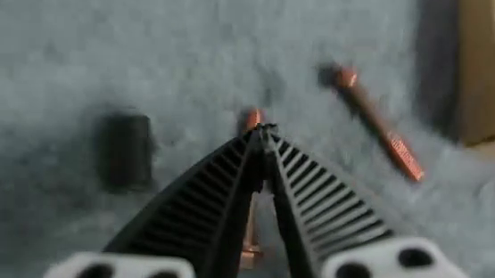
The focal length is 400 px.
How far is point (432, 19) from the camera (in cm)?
26.7
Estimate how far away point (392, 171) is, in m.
0.214
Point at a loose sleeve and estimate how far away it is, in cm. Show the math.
Location: (126, 150)
Opposite edges: (94, 152), (152, 152)
Size in pixels = 152 - 94 = 58 px
True size ≈ 2.8 cm
Distance from the camera = focal length * true size / size in pixels = 400 * 2.8 / 58 = 19.3 cm
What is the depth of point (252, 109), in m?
0.212
